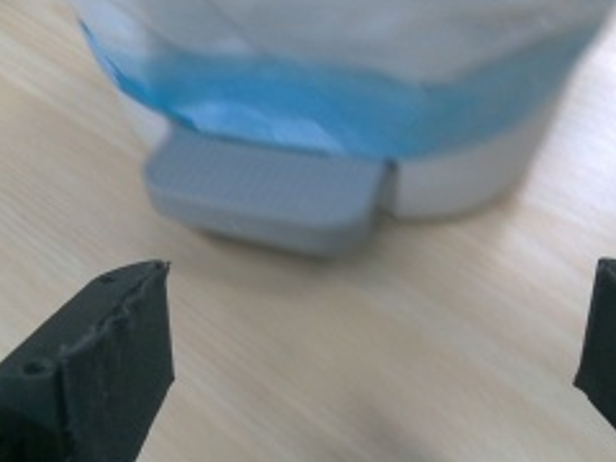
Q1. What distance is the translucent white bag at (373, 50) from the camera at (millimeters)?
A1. The translucent white bag at (373, 50) sits about 140 millimeters away.

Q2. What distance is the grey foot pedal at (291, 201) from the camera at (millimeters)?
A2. The grey foot pedal at (291, 201) sits about 152 millimeters away.

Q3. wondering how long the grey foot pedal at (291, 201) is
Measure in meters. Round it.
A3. About 0.07 meters, I think.

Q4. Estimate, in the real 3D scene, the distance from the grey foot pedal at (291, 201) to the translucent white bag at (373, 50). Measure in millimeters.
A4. Just about 44 millimeters.

